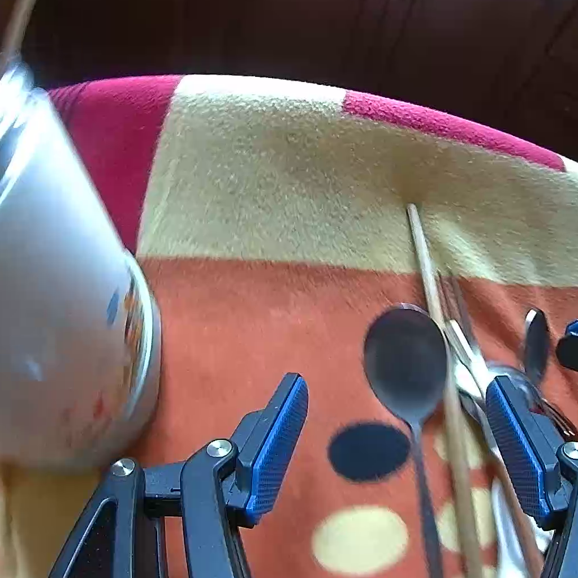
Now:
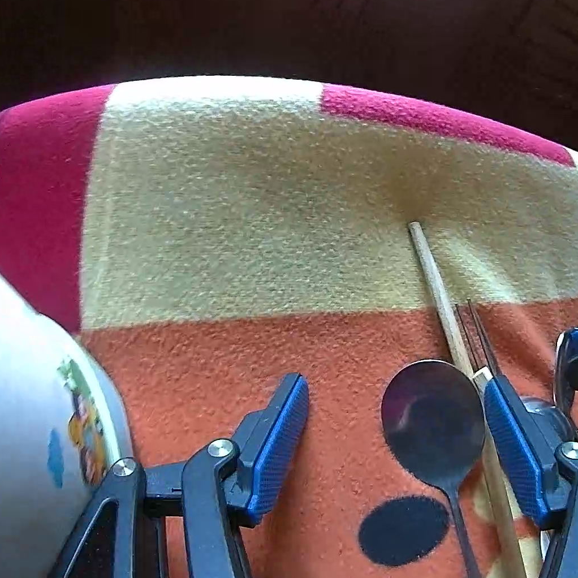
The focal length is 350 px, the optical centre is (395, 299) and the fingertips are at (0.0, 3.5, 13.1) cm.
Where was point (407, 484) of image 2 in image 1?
[377, 411]
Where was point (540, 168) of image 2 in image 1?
[529, 170]
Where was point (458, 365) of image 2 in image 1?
[433, 318]
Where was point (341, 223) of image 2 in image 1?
[351, 198]
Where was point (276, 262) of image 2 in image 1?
[297, 221]
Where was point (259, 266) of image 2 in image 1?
[283, 223]
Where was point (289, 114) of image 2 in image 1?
[317, 112]
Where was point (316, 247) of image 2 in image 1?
[329, 214]
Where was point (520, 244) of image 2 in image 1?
[503, 232]
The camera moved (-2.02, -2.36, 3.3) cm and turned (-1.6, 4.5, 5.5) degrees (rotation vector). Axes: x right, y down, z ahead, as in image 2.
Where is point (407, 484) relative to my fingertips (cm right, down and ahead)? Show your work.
Match in image 1: (377, 411)
Lens distortion: too large to triangulate
Depth ≈ 12.1 cm
Right of the camera ≈ 0.5 cm
Down from the camera ≈ 7.1 cm
From the fingertips = (right, down, depth) - fingertips = (0.5, 7.1, 12.1) - (0.0, 3.5, 13.1) = (0.5, 3.6, -1.0) cm
Is that point where the fingertips would close? no
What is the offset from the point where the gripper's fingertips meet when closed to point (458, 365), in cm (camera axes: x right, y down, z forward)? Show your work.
Match in image 1: (433, 318)
Lens distortion: small
With the camera's turn undone = (433, 318) rotated by (1.6, -4.5, -5.5) degrees = (407, 306)
Disparity in y = 306 - 365 = -59 px
Pixels from centre = 306 - 299 = 7 px
Depth = (focal length * move down - pixels from centre * move ahead) / disparity = (350 * (-2.36) - 7 * 3.3) / (-59) = (-826 - 23.1) / (-59) = -849.1 / (-59) = 14.4 cm
Right of the camera = (x - centre x) * depth / focal length = (458 - 395) * 14.4 / 350 = 2.6 cm
Down from the camera = (y - centre y) * depth / focal length = (365 - 299) * 14.4 / 350 = 2.7 cm
From the fingertips = (right, down, depth) - fingertips = (2.6, 2.7, 14.4) - (0.0, 3.5, 13.1) = (2.6, -0.8, 1.3) cm
Is that point where the fingertips would close? maybe
